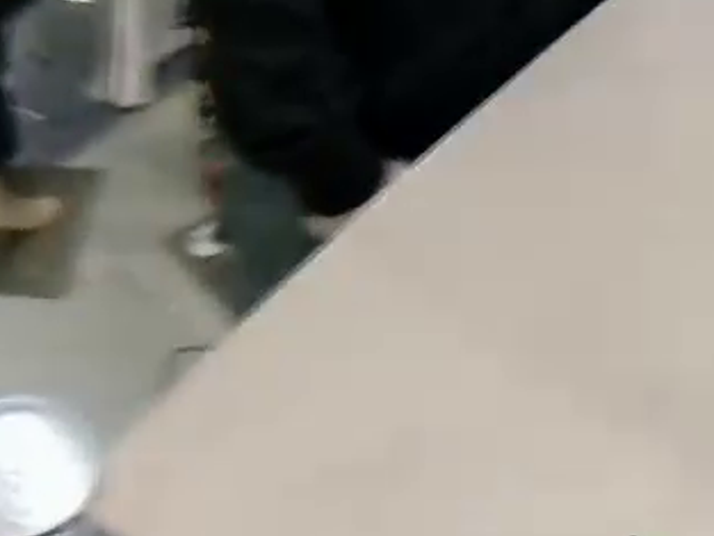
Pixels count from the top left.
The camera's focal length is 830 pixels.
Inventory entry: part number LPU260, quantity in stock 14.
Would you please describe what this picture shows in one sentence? A blurry, tilted view shows a plain beige surface, a person in dark clothing beyond it, a greyish floor with darker patches, and a shiny round silvery object at the lower left.
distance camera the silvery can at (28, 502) about 24.2 cm
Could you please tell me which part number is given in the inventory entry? The part number is LPU260.
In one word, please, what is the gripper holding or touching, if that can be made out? Unclear
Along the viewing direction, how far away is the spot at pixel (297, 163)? about 67.0 cm
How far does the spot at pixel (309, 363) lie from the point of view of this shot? about 42.0 cm
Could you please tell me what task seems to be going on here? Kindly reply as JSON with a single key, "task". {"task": "unclear, possibly handling a round silvery object beside a table"}
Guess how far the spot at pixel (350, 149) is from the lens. about 67.8 cm
